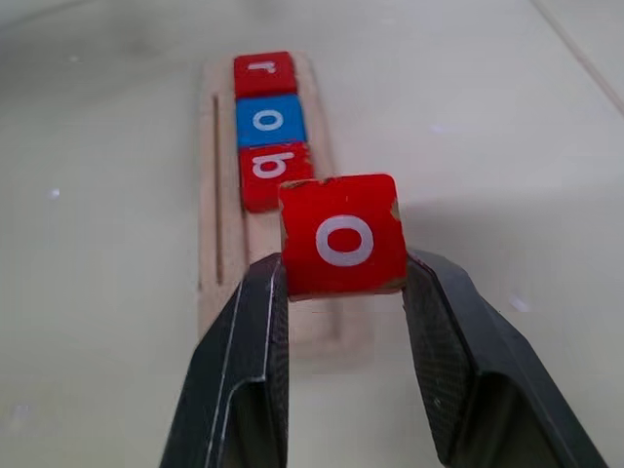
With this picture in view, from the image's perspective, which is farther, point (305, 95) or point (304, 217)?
point (305, 95)

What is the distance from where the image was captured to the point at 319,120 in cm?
18.8

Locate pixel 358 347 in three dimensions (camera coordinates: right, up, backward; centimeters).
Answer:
(1.7, -3.8, -12.7)

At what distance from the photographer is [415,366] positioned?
87mm

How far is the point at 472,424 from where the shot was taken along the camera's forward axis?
0.06 meters

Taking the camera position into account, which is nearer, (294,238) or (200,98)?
(294,238)

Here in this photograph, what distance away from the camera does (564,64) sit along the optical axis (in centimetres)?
20.5

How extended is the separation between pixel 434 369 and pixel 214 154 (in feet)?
0.45

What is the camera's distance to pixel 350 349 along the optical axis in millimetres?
127

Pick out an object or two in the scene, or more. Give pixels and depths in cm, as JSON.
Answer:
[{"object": "tray", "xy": [211, 292], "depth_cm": 14.3}]

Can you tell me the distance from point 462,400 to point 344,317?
0.08 m

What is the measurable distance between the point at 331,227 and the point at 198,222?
77 mm

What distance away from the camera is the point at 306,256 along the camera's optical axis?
9.6cm

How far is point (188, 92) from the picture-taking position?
193 mm

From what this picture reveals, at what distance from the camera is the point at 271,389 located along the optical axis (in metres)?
0.06

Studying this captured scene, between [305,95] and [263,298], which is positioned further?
[305,95]

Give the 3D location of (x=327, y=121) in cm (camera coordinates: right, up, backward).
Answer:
(1.0, 5.5, -18.8)

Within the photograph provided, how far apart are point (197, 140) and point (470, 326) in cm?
14.9
